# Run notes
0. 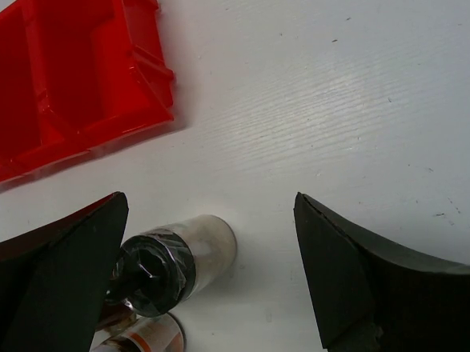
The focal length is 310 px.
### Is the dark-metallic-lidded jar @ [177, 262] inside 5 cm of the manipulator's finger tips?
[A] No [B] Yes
[A]

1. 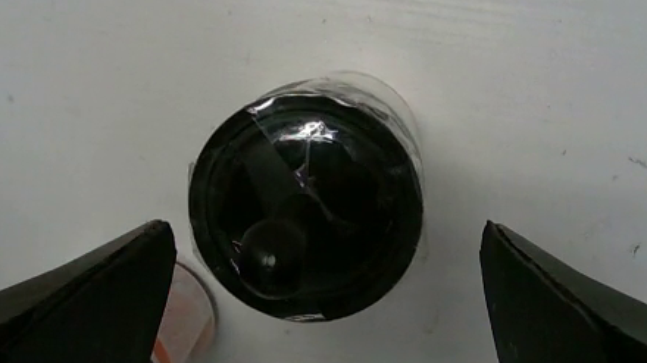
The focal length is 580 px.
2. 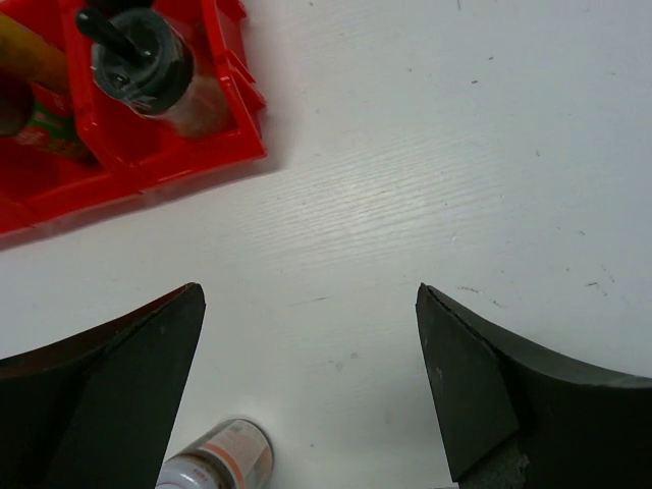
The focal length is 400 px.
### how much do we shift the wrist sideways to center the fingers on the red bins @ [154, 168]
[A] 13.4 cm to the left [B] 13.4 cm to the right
[A]

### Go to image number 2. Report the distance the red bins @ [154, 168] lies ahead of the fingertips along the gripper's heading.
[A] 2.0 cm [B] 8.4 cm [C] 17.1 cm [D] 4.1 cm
[C]

